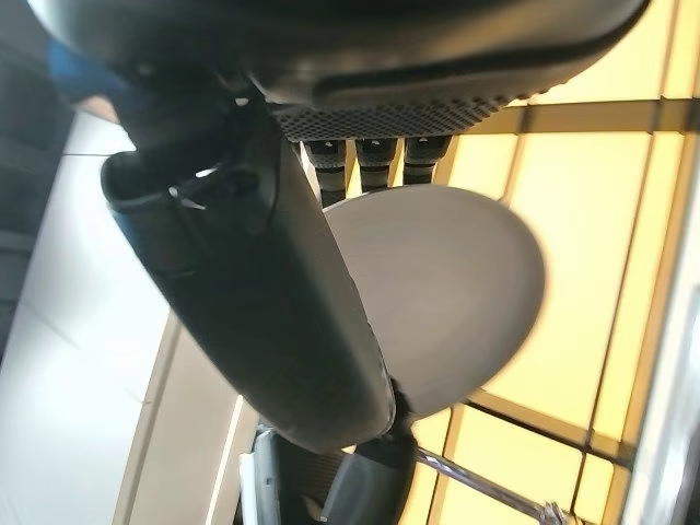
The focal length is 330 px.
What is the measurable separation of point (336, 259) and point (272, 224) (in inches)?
0.73

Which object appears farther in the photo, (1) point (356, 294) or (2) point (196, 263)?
(1) point (356, 294)

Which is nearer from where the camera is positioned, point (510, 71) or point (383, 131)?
point (510, 71)

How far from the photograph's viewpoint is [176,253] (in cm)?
5.6

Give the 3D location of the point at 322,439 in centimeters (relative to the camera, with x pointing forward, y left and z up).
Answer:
(9.1, 0.7, -4.6)

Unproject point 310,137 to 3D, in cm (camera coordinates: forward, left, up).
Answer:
(8.0, 0.9, 3.3)

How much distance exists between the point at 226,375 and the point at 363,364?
0.033 metres

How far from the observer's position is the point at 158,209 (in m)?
0.051

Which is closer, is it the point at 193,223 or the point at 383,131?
the point at 193,223

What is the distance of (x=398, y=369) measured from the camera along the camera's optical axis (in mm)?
191

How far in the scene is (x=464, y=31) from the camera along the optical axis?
0.137 ft

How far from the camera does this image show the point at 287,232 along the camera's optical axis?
57 millimetres

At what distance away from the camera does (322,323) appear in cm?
6.9

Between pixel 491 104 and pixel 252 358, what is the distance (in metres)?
0.068

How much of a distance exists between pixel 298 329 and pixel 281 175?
0.031 metres

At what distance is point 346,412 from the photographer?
8.8cm

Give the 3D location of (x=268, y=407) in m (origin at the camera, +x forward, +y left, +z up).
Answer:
(0.080, 0.020, -0.033)

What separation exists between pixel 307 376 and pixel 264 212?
1.62 inches

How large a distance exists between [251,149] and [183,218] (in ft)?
0.050

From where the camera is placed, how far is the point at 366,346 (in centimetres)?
8.5

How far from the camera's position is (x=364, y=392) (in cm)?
8.8
